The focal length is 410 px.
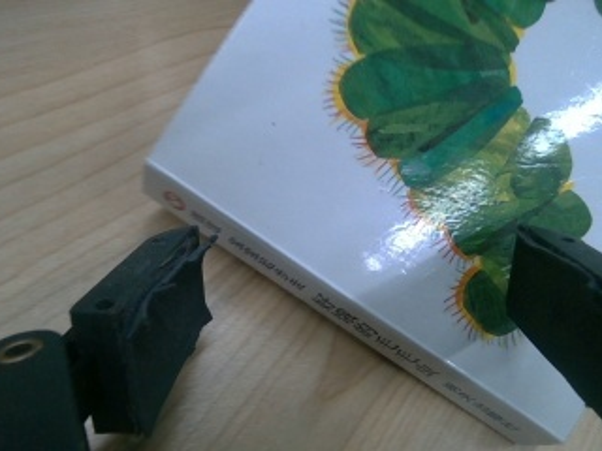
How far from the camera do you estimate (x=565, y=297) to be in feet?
0.25

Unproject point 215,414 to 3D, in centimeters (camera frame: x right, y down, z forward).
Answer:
(-2.1, 4.6, 10.1)

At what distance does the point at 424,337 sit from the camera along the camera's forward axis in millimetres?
109

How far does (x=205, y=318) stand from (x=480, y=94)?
0.307ft

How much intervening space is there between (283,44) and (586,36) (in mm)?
89

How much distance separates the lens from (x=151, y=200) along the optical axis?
0.414 feet

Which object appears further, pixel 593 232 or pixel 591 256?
pixel 593 232

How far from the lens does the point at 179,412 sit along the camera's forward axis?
0.10 m

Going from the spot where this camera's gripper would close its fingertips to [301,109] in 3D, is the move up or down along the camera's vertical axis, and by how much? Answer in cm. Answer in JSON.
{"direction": "up", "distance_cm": 3.6}

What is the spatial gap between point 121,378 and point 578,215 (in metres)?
0.11

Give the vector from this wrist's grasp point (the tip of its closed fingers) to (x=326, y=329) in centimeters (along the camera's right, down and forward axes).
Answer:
(-0.6, 2.3, 0.7)

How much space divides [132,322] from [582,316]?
7.7cm

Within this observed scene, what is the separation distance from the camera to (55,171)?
0.12 metres

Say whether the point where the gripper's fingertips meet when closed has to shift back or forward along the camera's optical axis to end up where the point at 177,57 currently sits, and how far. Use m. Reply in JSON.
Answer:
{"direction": "forward", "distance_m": 0.048}

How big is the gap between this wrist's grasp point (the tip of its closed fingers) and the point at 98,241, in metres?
0.07

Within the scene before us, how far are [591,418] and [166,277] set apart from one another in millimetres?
132

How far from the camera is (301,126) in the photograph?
101 mm

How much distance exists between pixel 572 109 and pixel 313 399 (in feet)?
0.35

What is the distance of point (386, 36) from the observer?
0.351 ft

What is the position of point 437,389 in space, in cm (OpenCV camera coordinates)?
(4.1, 4.9, 12.0)

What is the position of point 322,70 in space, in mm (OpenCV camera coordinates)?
(6, -39, 103)

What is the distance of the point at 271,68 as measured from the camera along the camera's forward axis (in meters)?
0.10

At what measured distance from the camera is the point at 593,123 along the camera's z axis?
11.1cm

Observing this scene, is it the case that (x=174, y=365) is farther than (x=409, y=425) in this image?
No
